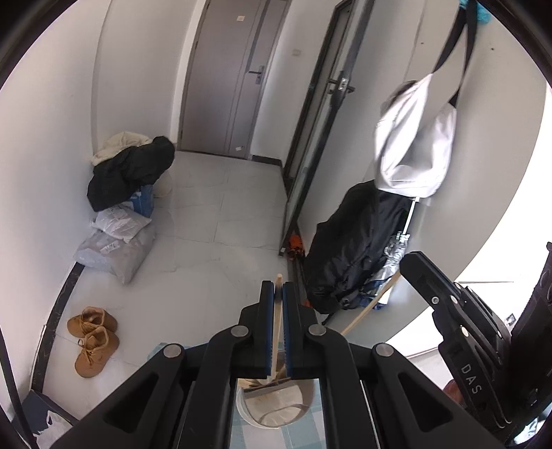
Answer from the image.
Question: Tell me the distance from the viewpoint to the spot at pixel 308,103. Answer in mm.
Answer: It's roughly 1795 mm from the lens.

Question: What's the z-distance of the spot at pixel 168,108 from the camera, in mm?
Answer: About 1761 mm.

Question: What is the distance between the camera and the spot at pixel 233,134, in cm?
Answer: About 221.7 cm.

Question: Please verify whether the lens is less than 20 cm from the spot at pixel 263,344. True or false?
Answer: True

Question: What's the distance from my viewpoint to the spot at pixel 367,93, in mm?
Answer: Approximately 706 mm.

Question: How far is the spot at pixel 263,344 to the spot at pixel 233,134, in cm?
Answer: Estimated: 243.3 cm.

